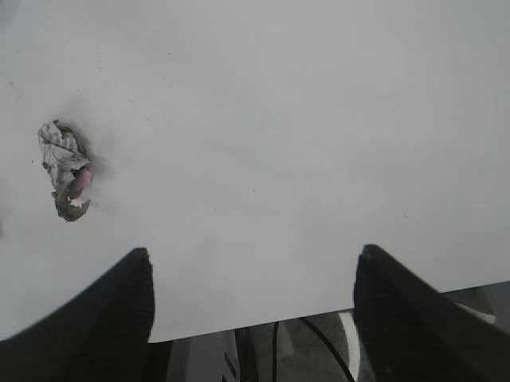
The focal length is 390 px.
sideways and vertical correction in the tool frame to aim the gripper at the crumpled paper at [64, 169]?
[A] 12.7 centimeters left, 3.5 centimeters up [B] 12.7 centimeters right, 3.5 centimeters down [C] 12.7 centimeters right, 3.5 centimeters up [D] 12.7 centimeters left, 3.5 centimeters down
D
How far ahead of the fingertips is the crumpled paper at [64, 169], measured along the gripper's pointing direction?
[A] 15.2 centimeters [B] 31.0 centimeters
A
